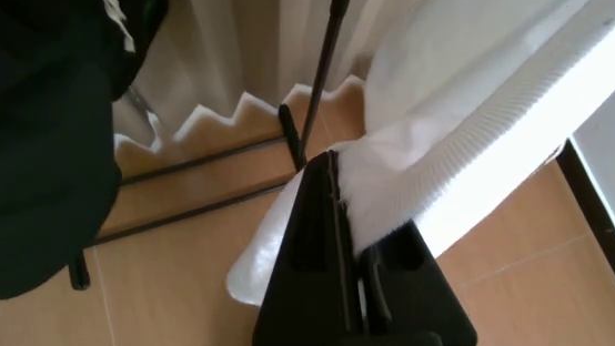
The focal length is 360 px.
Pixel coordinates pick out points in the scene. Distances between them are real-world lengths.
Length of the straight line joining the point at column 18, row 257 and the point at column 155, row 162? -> That's roughly 33 inches.
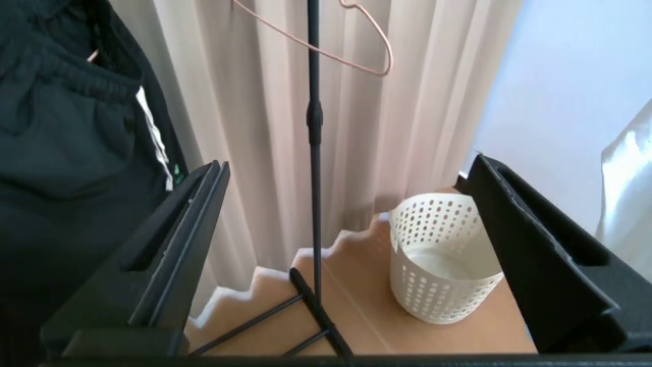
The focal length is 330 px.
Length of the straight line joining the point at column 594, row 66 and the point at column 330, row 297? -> That's roughly 48 inches.
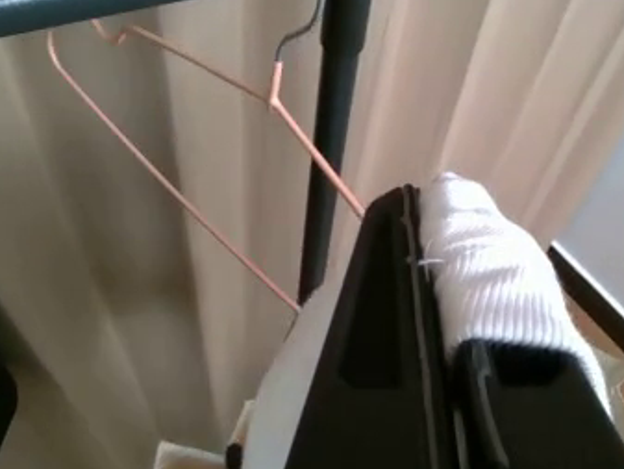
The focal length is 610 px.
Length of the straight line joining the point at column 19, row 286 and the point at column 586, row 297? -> That's roughly 57 inches.
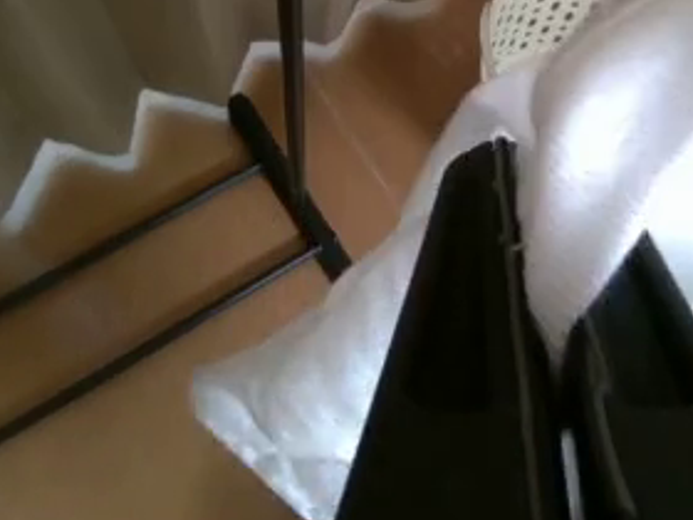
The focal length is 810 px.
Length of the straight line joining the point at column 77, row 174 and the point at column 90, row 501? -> That's roughly 19 inches.
